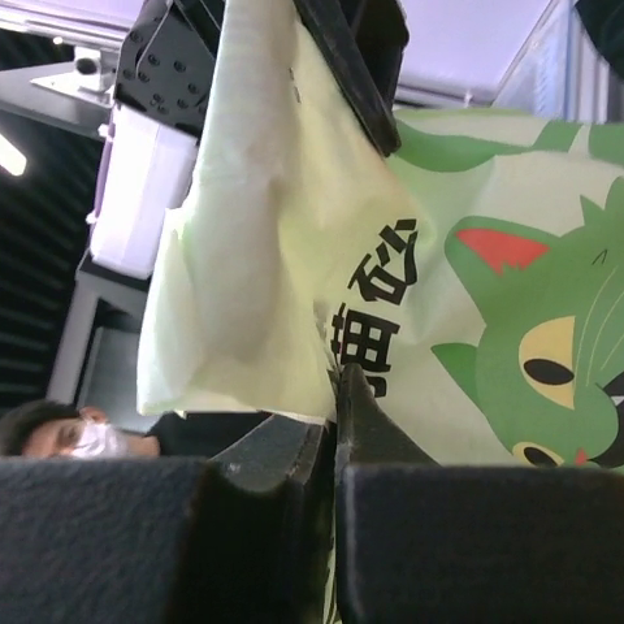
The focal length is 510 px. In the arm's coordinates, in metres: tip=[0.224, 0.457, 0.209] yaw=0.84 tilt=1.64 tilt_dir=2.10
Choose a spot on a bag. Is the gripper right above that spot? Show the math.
Bag: at (551, 293)
Spot straight below the gripper: (439, 393)
Offset right in the picture ~ 0.031 m
Offset up in the picture ~ 0.019 m
Picture right, in the arm's axes = (cos(yaw), sin(yaw)) = (cos(0.84), sin(0.84)) = (0.667, 0.745)
Picture up, in the arm's axes = (-sin(yaw), cos(yaw)) = (-0.745, 0.667)
Move = offset right * picture right + offset up * picture up = 0.031 * (0.667, 0.745) + 0.019 * (-0.745, 0.667) = (0.007, 0.036) m
New position = tip + move = (0.224, 0.457) + (0.007, 0.036) = (0.231, 0.493) m
Length of the move = sqrt(0.007**2 + 0.036**2) = 0.037 m
Lined up (within 0.02 m)? 0.037 >= 0.02, so no
